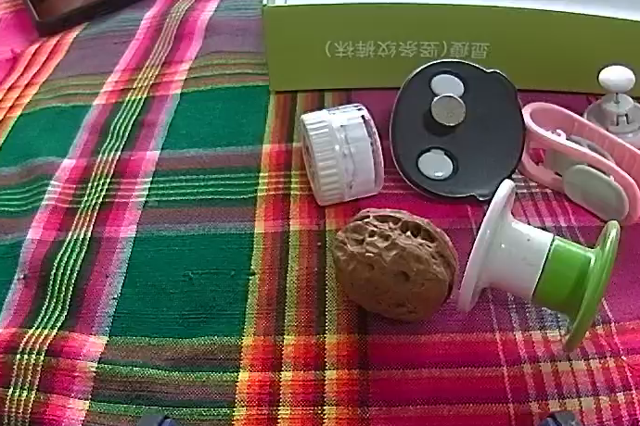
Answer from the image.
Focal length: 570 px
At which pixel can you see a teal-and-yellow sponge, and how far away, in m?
Not in view
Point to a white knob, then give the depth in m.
<619, 104>, 0.177 m
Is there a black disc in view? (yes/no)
Yes
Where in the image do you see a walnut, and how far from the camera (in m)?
<396, 266>, 0.126 m
